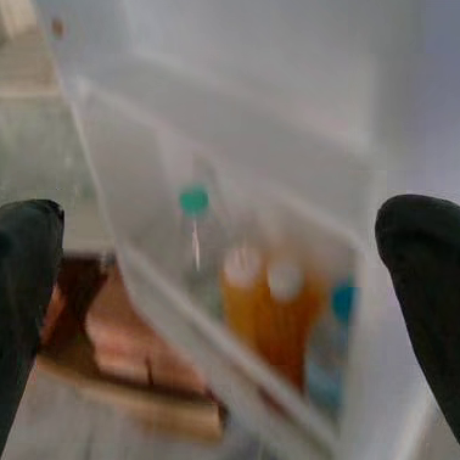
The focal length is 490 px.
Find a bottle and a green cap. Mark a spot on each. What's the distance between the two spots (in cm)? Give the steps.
Bottle: pixel (242, 281), depth ~ 49.9 cm
Green cap: pixel (194, 196), depth ~ 50.8 cm
Gap across the image ~ 10.0 cm
Depth gap = 50.8 - 49.9 = 0.9 cm
Total distance = sqrt(gap across the image**2 + depth gap**2) = sqrt(10.0**2 + 0.9**2) = 10.0 cm
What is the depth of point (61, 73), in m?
0.468
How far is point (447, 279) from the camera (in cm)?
7.7
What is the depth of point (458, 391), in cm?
7.5
